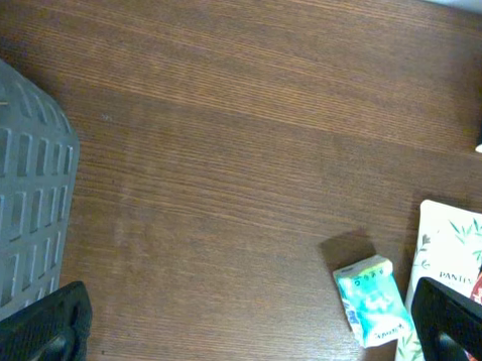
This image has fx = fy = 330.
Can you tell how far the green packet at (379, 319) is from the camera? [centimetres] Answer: Approximately 29.7 cm.
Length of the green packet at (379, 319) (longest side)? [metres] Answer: Probably 0.075 m.
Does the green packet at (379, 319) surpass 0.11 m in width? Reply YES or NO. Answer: NO.
